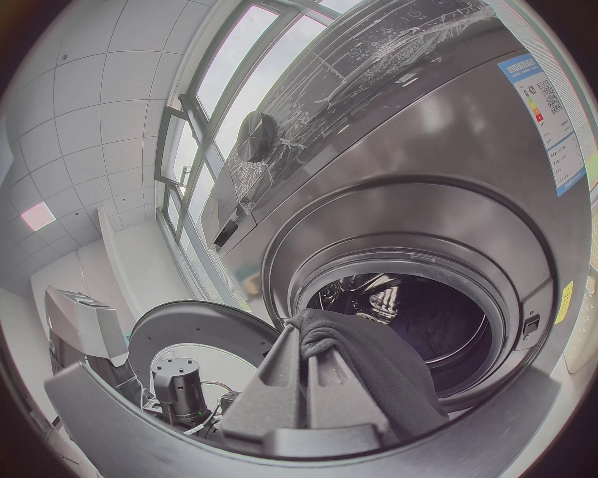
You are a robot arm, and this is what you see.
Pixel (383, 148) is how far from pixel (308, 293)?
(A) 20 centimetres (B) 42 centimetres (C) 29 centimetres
(A) 20 centimetres
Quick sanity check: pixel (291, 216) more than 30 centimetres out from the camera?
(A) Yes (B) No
(B) No
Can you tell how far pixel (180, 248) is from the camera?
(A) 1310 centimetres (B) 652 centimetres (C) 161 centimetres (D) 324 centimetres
(D) 324 centimetres
